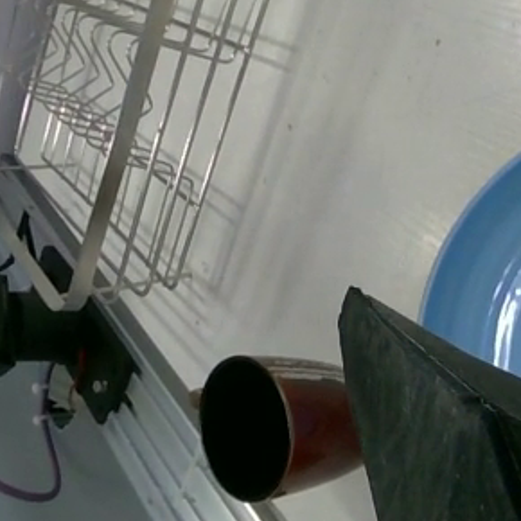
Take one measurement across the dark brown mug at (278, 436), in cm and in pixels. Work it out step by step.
Actual span ≈ 6.0 cm
Endpoints: (260, 357), (292, 492)
Apparent span = √((292 - 260)² + (492 - 357)²) = 139 px
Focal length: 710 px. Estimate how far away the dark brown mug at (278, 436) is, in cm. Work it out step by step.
Depth = focal length · actual span / apparent span = 710 · 6.0 / 139 = 30.6 cm
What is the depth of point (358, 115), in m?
0.399
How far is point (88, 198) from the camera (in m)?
0.663
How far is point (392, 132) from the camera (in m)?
0.378
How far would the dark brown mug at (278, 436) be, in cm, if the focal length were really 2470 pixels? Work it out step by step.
Depth = focal length · actual span / apparent span = 2470 · 6.0 / 139 = 106.6 cm
